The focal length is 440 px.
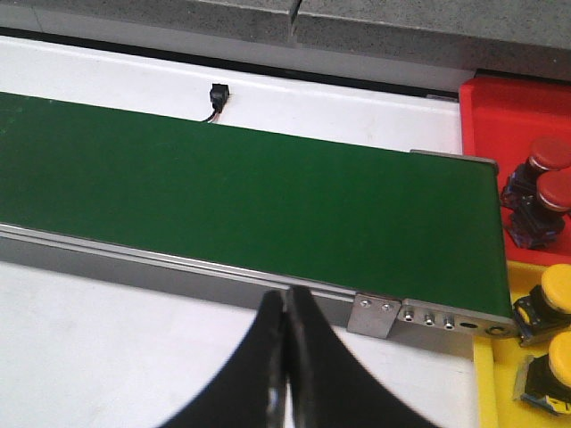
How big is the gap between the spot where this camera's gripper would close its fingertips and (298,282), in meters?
0.21

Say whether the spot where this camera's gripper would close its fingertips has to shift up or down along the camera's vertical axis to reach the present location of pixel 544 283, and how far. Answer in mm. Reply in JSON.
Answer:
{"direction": "down", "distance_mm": 25}

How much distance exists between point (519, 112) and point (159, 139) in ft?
1.36

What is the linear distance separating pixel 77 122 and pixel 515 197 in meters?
0.42

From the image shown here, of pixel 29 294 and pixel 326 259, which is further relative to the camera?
pixel 29 294

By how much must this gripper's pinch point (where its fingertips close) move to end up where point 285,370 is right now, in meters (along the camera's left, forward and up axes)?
(0.001, -0.028, -0.002)

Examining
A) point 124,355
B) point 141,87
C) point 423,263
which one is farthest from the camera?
point 141,87

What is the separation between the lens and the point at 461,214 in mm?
358

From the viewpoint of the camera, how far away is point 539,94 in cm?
50.6

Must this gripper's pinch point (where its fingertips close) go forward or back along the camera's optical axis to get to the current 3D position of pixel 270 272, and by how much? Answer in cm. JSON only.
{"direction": "forward", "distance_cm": 20.9}

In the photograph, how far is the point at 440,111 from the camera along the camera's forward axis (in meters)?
0.54

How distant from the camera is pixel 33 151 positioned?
0.40 m

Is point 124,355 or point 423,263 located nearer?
point 423,263

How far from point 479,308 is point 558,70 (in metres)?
0.32

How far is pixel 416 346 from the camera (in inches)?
14.30

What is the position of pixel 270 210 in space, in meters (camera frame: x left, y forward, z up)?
(0.015, 0.359, -0.005)

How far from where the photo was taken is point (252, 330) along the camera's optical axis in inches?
3.58

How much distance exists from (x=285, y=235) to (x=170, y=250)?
0.09 metres

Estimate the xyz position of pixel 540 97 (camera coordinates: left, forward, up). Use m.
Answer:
(-0.290, 0.509, 0.124)

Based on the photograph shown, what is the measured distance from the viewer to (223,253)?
13.22 inches

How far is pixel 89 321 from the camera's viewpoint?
1.235 ft

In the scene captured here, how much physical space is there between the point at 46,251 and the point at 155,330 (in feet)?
0.37

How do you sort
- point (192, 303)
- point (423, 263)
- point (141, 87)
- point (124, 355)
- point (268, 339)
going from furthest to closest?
point (141, 87), point (192, 303), point (124, 355), point (423, 263), point (268, 339)

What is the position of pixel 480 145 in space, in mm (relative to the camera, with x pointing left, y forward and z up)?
(-218, 500, 67)

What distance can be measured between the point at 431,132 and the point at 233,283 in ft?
1.02

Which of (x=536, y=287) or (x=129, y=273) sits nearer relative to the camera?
(x=536, y=287)

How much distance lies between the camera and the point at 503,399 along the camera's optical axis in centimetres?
33.4
